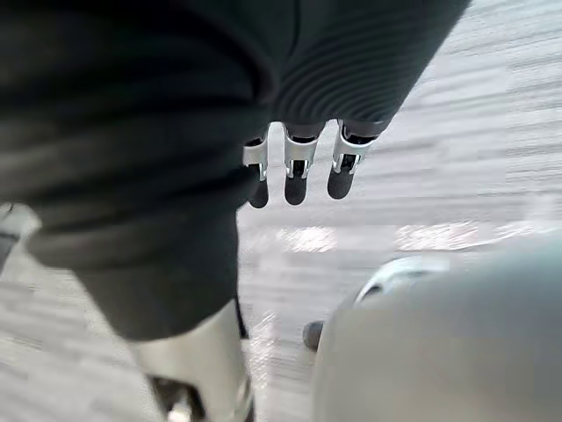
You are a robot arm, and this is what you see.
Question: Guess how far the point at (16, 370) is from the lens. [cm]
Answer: 86.1 cm

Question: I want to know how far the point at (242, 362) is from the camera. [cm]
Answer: 7.8 cm

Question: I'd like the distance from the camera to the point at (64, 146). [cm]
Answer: 4.3 cm

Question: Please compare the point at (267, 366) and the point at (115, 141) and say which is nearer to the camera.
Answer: The point at (115, 141)

